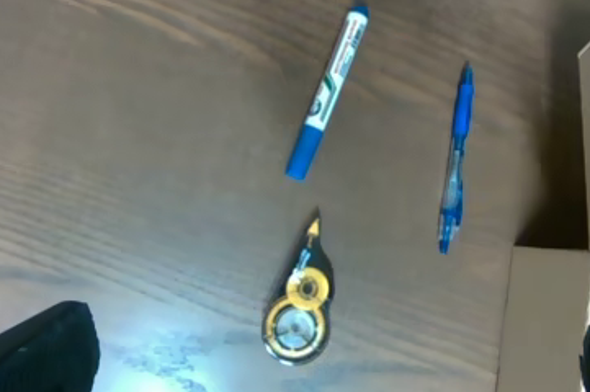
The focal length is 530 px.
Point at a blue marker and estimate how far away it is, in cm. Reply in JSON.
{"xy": [329, 93], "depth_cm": 38.6}
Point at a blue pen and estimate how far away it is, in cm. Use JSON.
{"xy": [455, 160], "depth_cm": 40.4}
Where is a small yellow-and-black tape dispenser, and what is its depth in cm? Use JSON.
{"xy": [296, 312], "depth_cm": 36.2}
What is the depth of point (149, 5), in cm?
38.7
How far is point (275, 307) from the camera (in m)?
0.363
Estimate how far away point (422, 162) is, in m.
0.401
